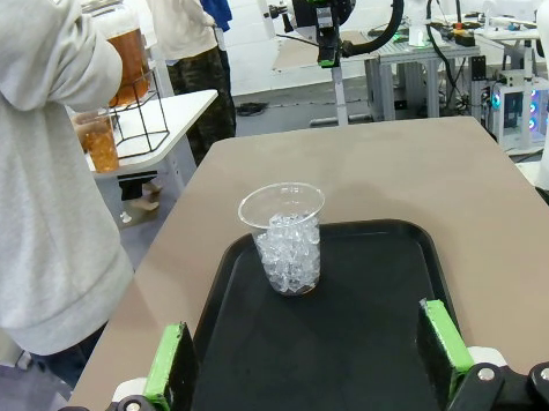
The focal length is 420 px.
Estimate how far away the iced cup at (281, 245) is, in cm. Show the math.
Actual size ≈ 12.5 cm
Edge pixels: (281, 184), (281, 293)
Size in pixels = 293 − 184 = 109 px
Depth = focal length × actual size / size in pixels = 420 × 12.5 / 109 = 48.2 cm
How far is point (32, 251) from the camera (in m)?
0.440
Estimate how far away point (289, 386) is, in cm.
36.0
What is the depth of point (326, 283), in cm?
47.9
